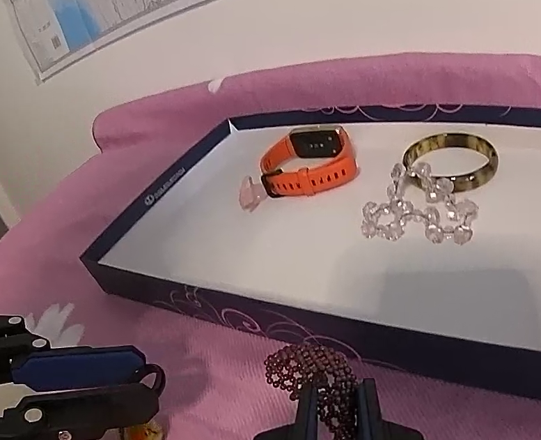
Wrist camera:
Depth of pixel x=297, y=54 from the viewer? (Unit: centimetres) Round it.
41 cm from the camera.

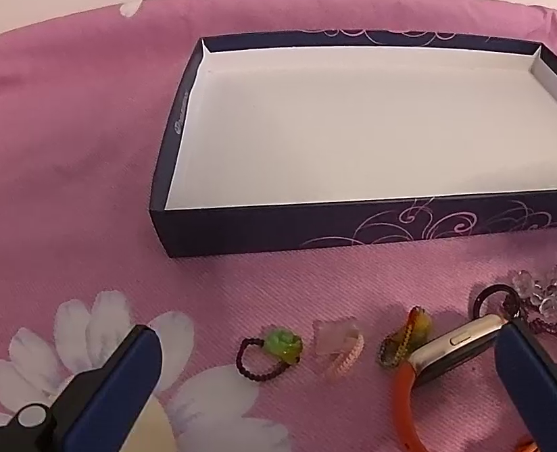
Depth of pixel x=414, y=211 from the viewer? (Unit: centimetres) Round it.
18 cm from the camera.

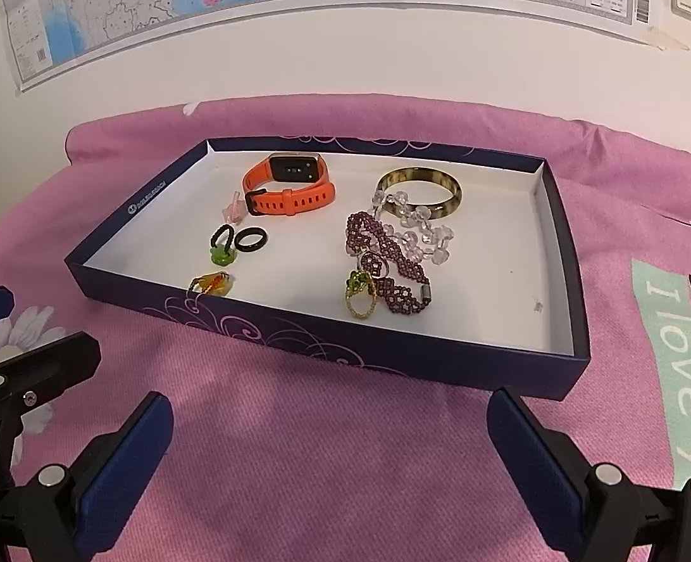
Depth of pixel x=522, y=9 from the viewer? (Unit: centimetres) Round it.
25 cm from the camera.

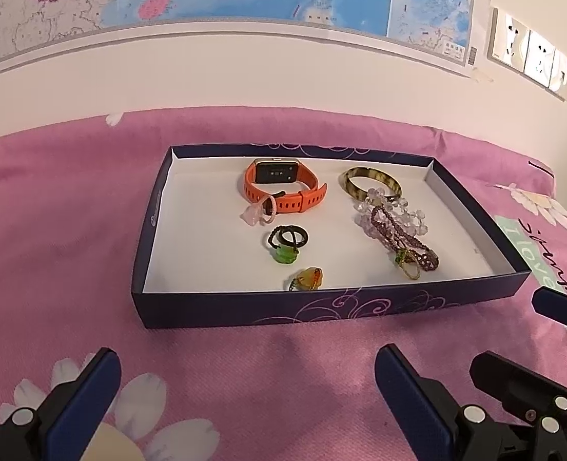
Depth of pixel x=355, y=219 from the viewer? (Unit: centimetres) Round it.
27 cm from the camera.

